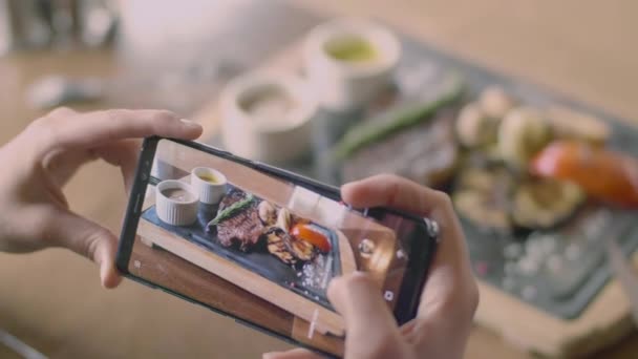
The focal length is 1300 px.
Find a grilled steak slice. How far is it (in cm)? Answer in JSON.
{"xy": [410, 153], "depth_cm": 100.1}
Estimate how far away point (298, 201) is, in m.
0.634
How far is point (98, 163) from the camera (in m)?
0.681
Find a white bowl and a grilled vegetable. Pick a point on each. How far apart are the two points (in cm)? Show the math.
White bowl: pixel (347, 74), depth ~ 105.2 cm
Grilled vegetable: pixel (394, 122), depth ~ 103.0 cm
Offset in the image plane ~ 5.4 cm
Depth offset = 105.2 - 103.0 = 2.2 cm
Total distance = sqrt(offset in the image plane**2 + depth offset**2) = sqrt(5.4**2 + 2.2**2) = 5.8 cm
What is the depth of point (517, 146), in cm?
100.6
